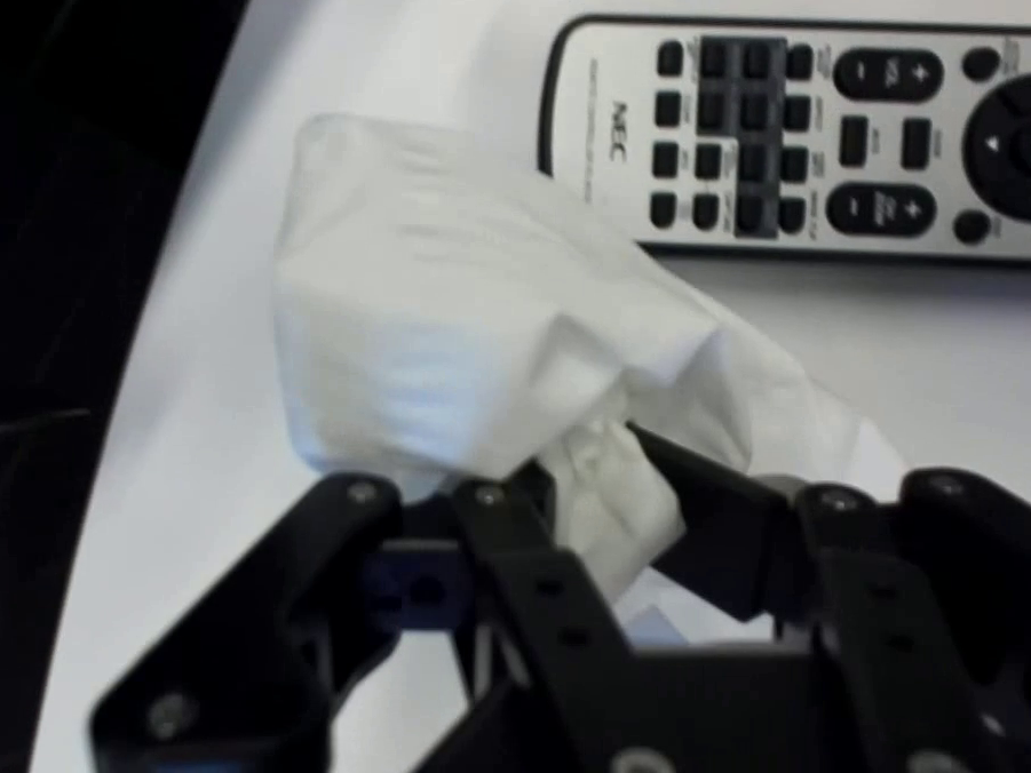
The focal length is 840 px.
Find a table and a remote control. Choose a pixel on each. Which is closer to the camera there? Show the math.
Table: pixel (203, 407), depth ≈ 20.5 cm
Remote control: pixel (832, 140), depth ≈ 18.4 cm
Compare the depths: 18.4 < 20.5
Answer: remote control
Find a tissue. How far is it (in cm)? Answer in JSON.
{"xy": [488, 293], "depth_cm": 14.3}
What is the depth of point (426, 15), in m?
0.20
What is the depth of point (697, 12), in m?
0.20
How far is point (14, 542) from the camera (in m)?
0.95
